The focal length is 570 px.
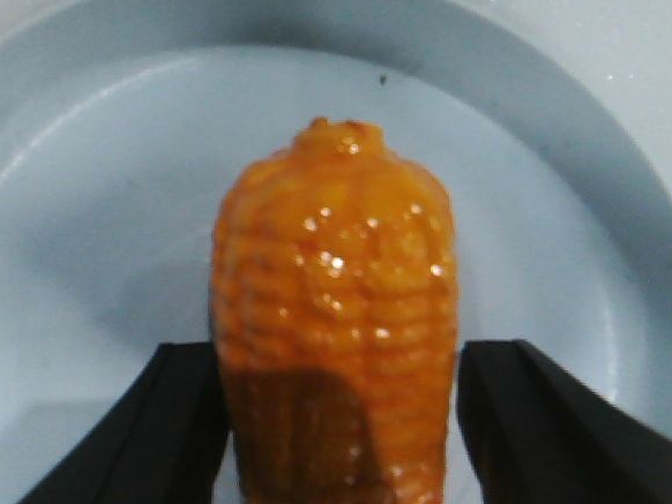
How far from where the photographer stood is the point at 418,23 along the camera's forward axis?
0.119 meters

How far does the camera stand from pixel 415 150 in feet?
0.413

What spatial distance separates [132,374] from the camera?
0.131m

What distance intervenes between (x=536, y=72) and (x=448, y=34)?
0.021m

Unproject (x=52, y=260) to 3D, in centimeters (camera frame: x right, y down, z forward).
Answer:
(-6.2, 0.2, 12.5)

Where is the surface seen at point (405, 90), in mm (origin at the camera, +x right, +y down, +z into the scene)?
(15, -35, 123)

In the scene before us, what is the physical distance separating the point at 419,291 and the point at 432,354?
0.039ft

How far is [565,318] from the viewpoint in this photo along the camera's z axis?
137mm

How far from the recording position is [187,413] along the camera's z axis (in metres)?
0.091

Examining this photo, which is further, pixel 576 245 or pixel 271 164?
pixel 576 245

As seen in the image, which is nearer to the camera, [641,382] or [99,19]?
[99,19]

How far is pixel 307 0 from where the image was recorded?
116mm

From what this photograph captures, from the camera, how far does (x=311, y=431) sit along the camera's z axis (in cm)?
9.6

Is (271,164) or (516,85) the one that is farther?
(516,85)

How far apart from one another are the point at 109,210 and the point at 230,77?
3.9 cm

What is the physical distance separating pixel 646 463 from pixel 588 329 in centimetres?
6.6

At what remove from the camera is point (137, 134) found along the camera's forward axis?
121 mm

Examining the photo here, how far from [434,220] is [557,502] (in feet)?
0.146

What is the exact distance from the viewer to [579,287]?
13.5cm

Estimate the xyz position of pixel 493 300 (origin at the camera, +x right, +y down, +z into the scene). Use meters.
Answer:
(0.037, 0.011, 0.135)

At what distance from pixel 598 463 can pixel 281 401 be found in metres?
0.048
